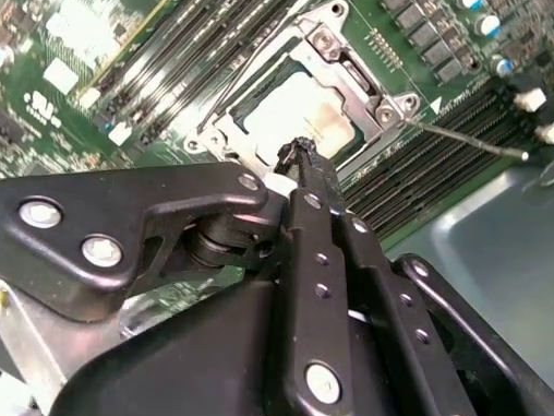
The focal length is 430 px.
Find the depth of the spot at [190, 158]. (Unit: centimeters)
About 22.7 cm.
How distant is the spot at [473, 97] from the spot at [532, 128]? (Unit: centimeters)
About 3.1 cm.
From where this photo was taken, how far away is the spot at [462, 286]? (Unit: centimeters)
About 20.0 cm.
